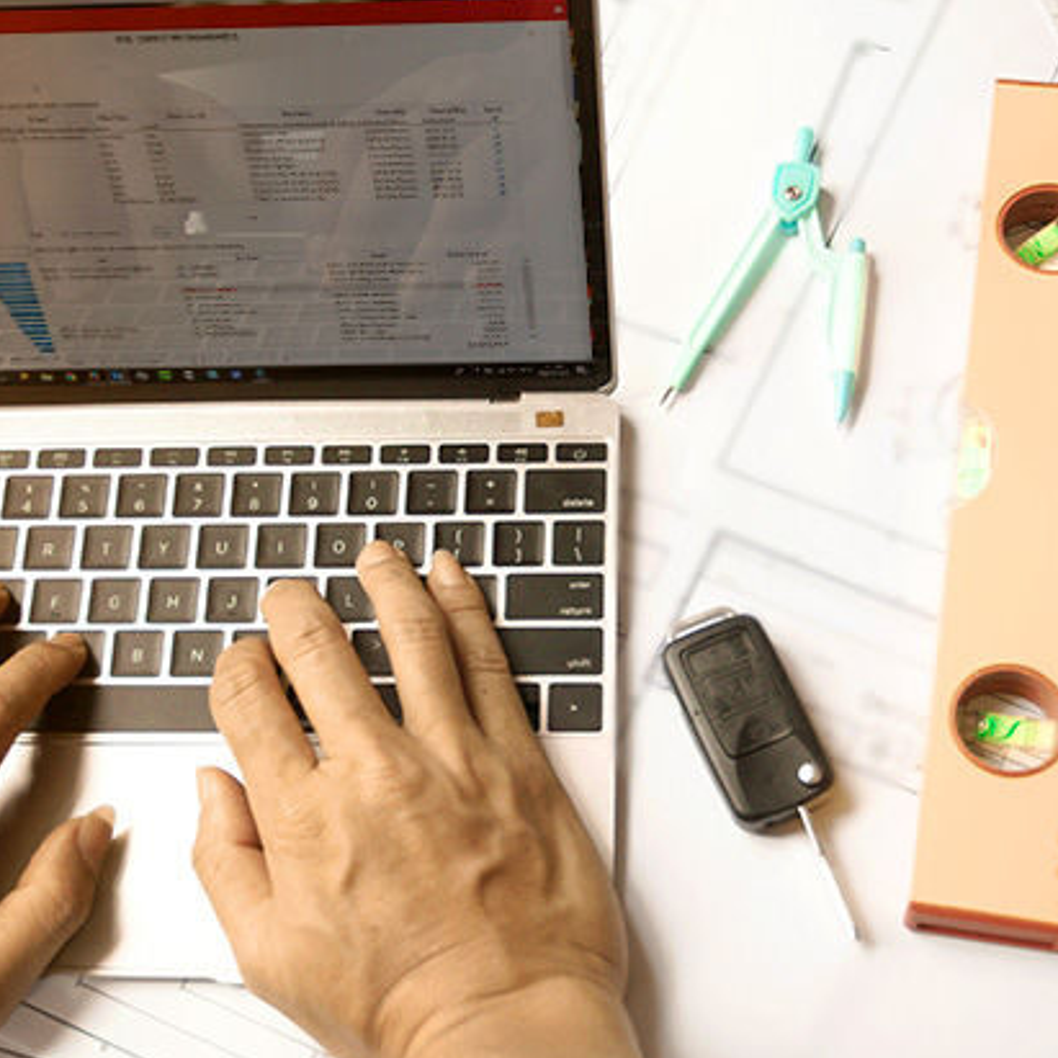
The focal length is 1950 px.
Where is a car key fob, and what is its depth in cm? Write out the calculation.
Position in the image: (745, 716)
Endpoints: (698, 619), (794, 814)
Span in pixels = sqrt((794 - 698)^2 + (814 - 619)^2) = 217 px
Real span ≈ 6.9 cm
Depth = focal length * real span / span in pixels = 1950 * 6.9 / 217 = 62.0 cm
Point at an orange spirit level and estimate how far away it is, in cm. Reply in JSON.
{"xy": [1028, 529], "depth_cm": 63.6}
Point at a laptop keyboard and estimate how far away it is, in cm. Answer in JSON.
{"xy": [207, 557], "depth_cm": 65.3}
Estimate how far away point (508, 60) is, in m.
0.55
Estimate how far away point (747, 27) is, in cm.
74.2
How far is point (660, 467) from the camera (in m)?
0.67
